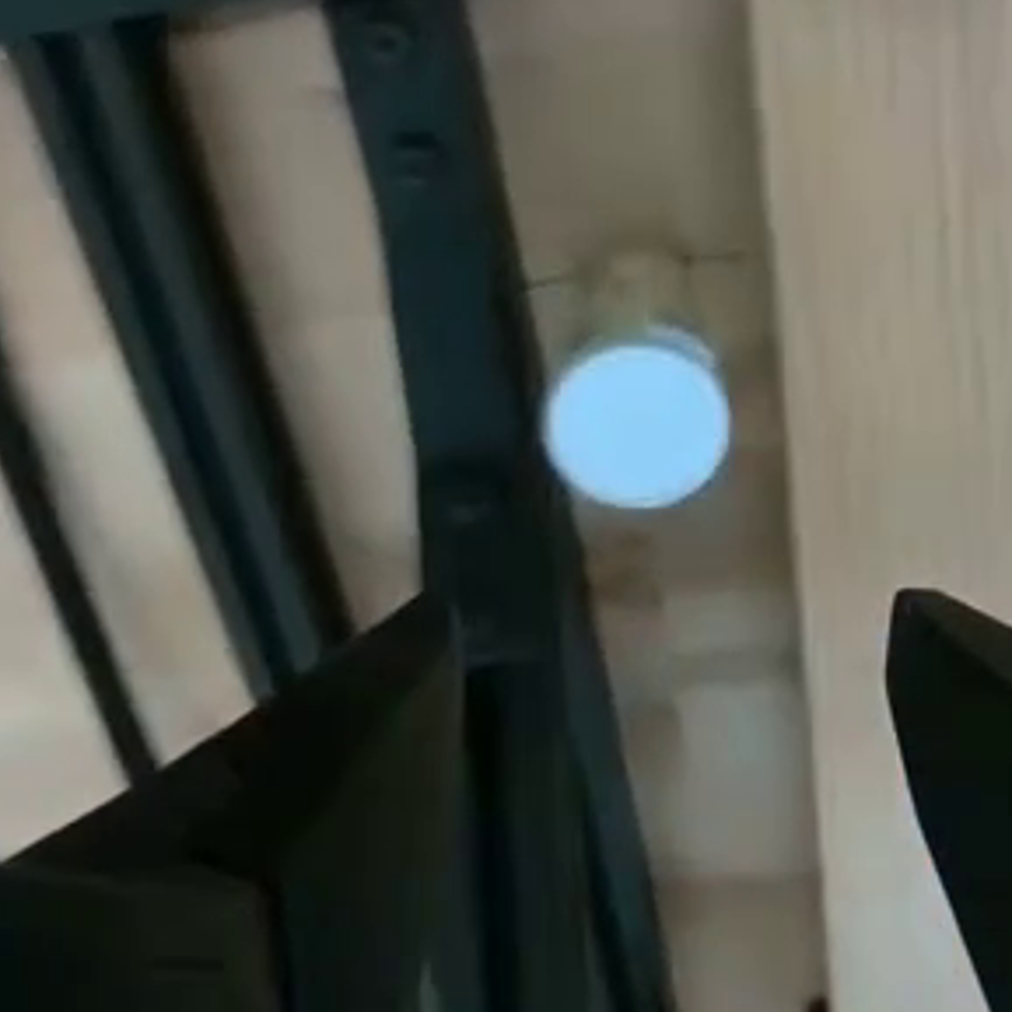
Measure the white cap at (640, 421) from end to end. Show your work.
True size ≈ 2.6 cm
Edges: (546, 447), (725, 399)
Size in pixels = sqrt((725 - 546)^2 + (447 - 399)^2) = 185 px
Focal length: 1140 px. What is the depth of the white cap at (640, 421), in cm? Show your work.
Depth = focal length * true size / size in pixels = 1140 * 2.6 / 185 = 16.0 cm
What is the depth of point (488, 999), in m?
0.174
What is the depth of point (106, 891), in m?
0.042
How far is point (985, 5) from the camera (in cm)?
15.5
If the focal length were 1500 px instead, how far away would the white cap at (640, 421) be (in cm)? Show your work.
Depth = focal length * true size / size in pixels = 1500 * 2.6 / 185 = 21.1 cm
